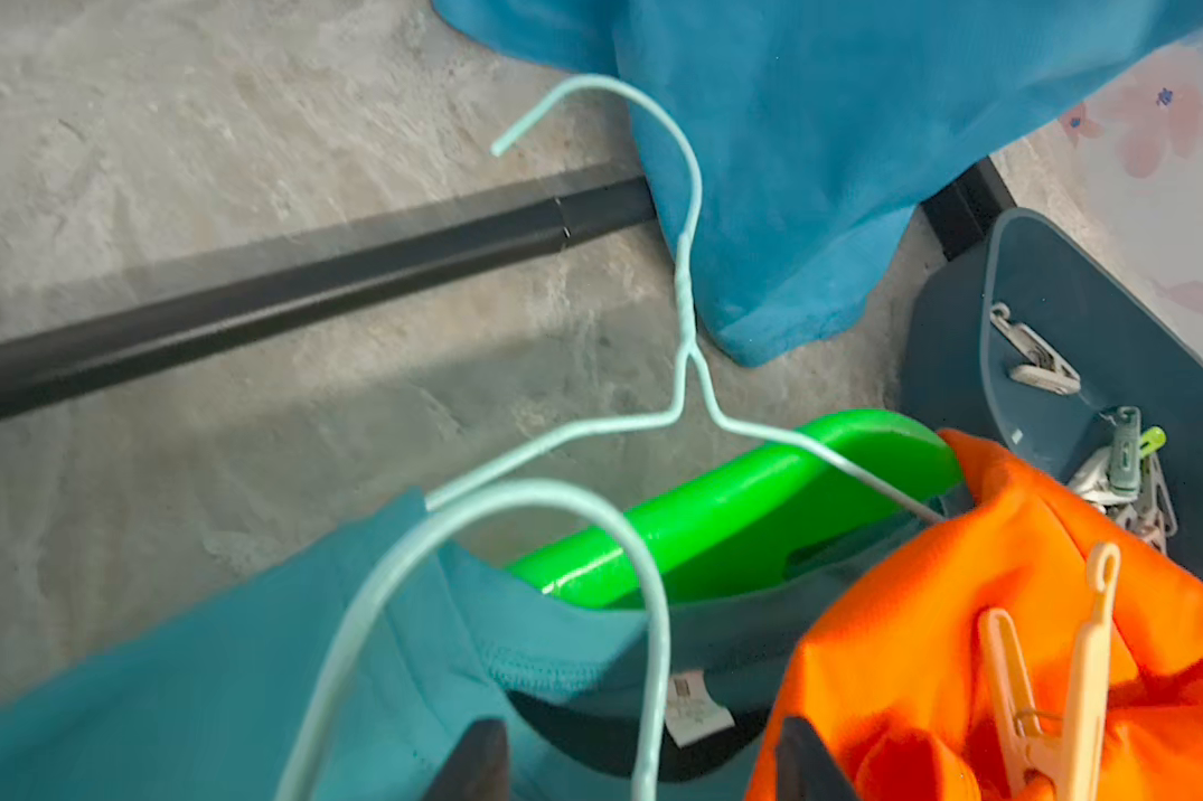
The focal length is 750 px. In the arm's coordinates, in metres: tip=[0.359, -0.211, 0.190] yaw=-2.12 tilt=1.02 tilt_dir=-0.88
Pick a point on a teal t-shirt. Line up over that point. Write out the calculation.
Teal t-shirt: at (48, 740)
Where the gripper would land: (375, 732)
Gap right in the picture ≈ -0.070 m
Gap up in the picture ≈ 0.000 m
Picture right, in the arm's axes = (cos(yaw), sin(yaw)) = (cos(-2.12), sin(-2.12)) = (-0.522, -0.853)
Picture up, in the arm's axes = (-sin(yaw), cos(yaw)) = (0.853, -0.522)
Move = gap right * picture right + gap up * picture up = -0.070 * (-0.522, -0.853) + 0.000 * (0.853, -0.522) = (0.037, 0.060) m
Goal = tip + move = (0.359, -0.211) + (0.037, 0.060) = (0.396, -0.151) m
Length of the move = sqrt(0.037^2 + 0.060^2) = 0.070 m
Already lined up (within 0.02 m)? 0.070 >= 0.02, so no
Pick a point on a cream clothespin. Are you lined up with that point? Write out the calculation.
Cream clothespin: at (1088, 726)
Where the gripper would land: (375, 732)
Gap right in the picture ≈ 0.152 m
Gap up in the picture ≈ 0.001 m
Picture right, in the arm's axes = (cos(yaw), sin(yaw)) = (cos(-2.12), sin(-2.12)) = (-0.522, -0.853)
Picture up, in the arm's axes = (-sin(yaw), cos(yaw)) = (0.853, -0.522)
Move = gap right * picture right + gap up * picture up = 0.152 * (-0.522, -0.853) + 0.001 * (0.853, -0.522) = (-0.078, -0.130) m
Goal = tip + move = (0.359, -0.211) + (-0.078, -0.130) = (0.281, -0.341) m
Length of the move = sqrt((-0.078)^2 + (-0.130)^2) = 0.152 m
Lined up (within 0.02 m)? 0.152 >= 0.02, so no
